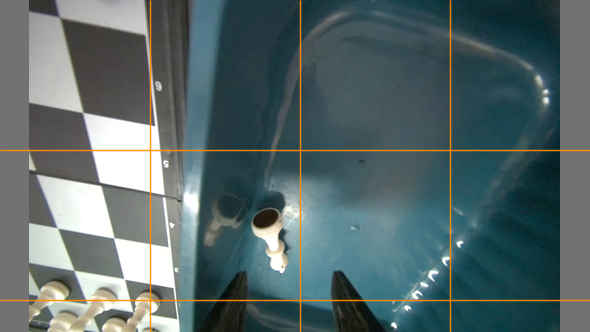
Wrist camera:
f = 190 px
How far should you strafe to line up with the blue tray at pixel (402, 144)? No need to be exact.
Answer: Right by 7 centimeters
